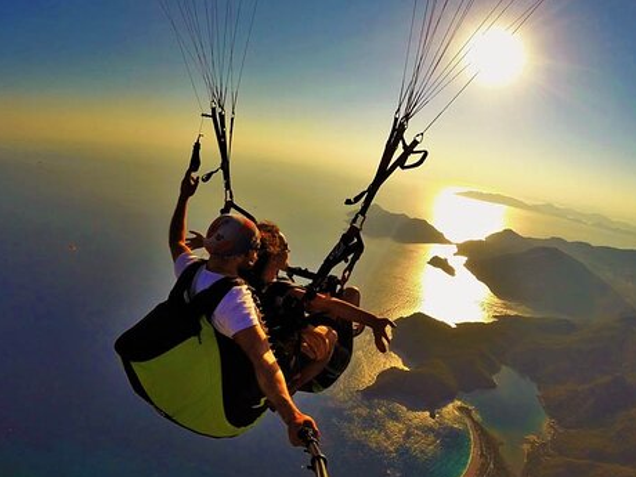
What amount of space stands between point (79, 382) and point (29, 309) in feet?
90.5

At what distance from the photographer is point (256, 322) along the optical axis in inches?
78.4

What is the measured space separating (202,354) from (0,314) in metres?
77.5

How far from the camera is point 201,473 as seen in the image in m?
35.1

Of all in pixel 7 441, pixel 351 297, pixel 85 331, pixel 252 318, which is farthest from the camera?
pixel 85 331

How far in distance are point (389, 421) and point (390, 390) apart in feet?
15.5

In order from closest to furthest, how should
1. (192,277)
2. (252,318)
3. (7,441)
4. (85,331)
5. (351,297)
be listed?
(252,318) < (192,277) < (351,297) < (7,441) < (85,331)

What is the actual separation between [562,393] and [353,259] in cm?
5823

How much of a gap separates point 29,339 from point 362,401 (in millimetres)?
43437

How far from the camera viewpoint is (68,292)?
2960 inches

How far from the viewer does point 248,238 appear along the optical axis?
241cm

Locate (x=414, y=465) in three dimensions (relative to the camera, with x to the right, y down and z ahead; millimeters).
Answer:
(7996, 19118, 38132)

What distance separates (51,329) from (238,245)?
6928cm

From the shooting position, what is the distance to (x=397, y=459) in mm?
38387

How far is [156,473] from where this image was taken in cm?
3458

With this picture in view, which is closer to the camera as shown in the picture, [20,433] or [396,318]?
[20,433]

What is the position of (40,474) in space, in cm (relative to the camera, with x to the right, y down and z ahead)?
(-2079, 1775, 3276)

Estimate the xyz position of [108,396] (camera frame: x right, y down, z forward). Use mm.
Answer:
(-21270, 16036, 44630)

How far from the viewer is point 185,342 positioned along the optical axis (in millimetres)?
2413

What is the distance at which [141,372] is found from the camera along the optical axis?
267 centimetres

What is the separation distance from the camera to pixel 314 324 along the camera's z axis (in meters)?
3.80

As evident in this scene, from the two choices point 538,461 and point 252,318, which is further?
point 538,461

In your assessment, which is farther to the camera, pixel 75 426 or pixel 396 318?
pixel 396 318
